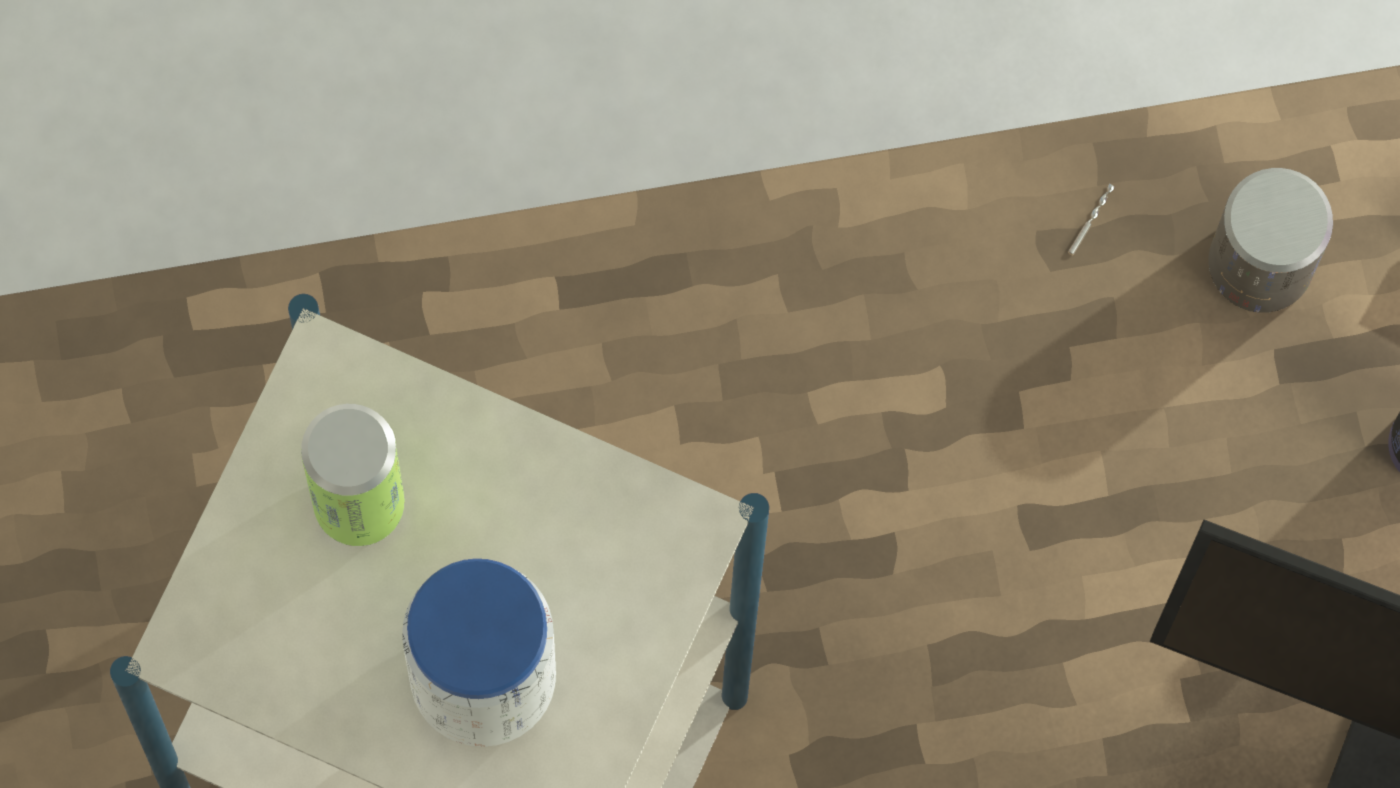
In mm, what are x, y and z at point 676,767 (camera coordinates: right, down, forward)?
(-16, 254, 3691)

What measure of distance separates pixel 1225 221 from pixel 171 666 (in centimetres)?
90.0

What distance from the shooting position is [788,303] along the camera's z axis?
3781 mm

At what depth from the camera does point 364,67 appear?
15.224ft

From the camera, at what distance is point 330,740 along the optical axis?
10.290 feet

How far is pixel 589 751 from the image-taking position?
313.7 centimetres

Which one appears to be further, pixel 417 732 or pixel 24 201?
pixel 24 201

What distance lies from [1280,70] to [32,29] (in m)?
1.07

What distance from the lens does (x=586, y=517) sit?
10.407 feet

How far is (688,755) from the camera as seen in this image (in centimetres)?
369.3

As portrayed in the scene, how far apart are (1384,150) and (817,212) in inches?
15.80

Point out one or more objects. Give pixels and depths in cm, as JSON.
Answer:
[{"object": "can", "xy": [1270, 240], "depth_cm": 368.3}]

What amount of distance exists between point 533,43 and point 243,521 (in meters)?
1.53

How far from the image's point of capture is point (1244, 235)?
3683 millimetres

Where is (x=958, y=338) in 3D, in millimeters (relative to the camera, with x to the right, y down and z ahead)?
(180, -39, 3776)

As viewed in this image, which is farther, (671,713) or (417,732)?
(671,713)

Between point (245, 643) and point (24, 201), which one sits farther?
point (24, 201)

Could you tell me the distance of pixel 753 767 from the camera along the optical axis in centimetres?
369.7
